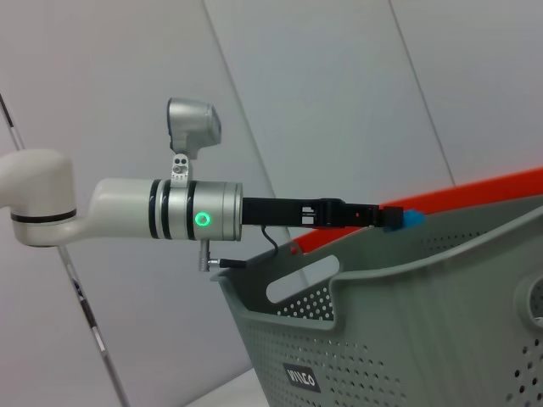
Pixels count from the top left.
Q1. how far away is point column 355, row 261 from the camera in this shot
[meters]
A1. 0.680

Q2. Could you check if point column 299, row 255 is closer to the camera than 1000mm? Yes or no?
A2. Yes.

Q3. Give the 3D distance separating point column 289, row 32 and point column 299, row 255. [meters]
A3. 0.335

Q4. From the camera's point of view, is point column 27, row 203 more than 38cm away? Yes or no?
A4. Yes.

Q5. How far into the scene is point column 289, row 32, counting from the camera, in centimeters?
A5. 75.9

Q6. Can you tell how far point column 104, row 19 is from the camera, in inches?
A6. 33.0

